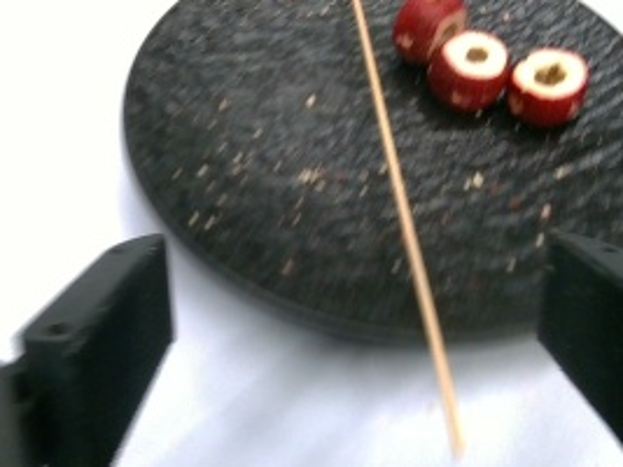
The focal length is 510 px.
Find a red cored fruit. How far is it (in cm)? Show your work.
Pixel: (432, 17)
Opposite edges: (404, 1), (444, 40)
Span in pixels = sqrt((444 - 404)^2 + (40 - 1)^2) = 56 px
Physical span ≈ 2.3 cm
Distance = focal length * physical span / span in pixels = 510 * 2.3 / 56 = 20.9 cm
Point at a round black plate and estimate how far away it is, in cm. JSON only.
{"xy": [250, 122], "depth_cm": 19.5}
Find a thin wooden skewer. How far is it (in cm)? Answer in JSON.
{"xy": [418, 274], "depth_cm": 15.8}
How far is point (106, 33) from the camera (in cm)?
24.2
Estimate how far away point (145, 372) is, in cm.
8.6
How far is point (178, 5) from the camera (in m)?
0.216
